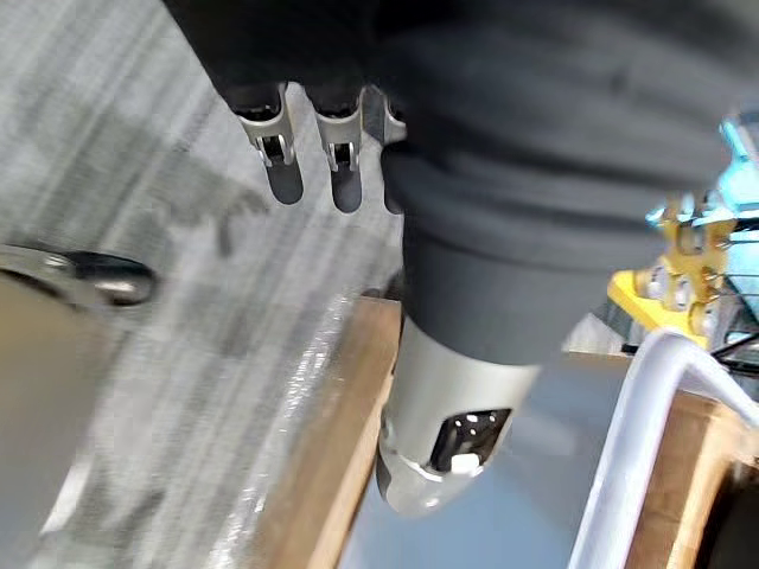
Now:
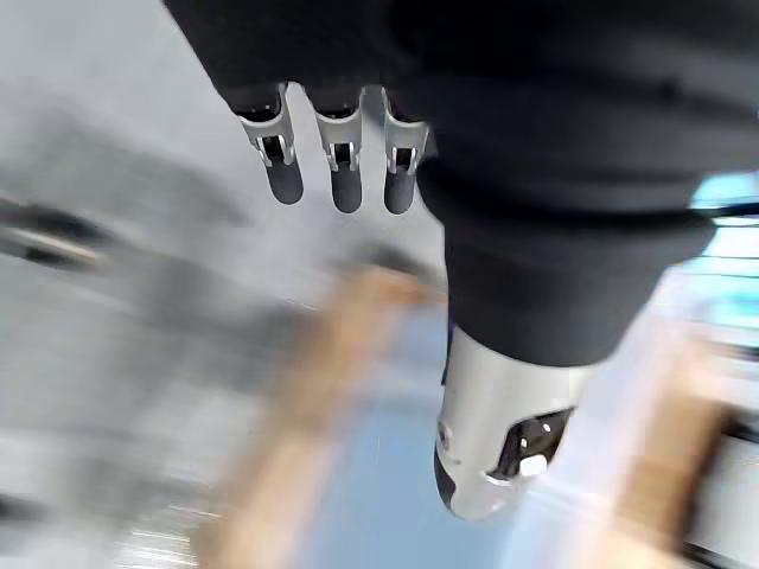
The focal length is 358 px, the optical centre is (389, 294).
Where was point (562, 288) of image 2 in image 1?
moved
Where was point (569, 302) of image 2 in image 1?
moved
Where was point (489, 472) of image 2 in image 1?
on the gripper
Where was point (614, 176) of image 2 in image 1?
on the gripper
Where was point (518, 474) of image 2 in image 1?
on the gripper
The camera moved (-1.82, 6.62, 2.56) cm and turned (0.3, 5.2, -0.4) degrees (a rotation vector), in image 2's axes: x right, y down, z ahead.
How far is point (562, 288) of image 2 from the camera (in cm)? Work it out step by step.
Same point in image 1: it moved, so can't triangulate
Estimated depth ~ 7.4 cm
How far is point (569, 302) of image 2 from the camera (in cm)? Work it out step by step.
Same point in image 1: it moved, so can't triangulate
Estimated depth ~ 7.5 cm
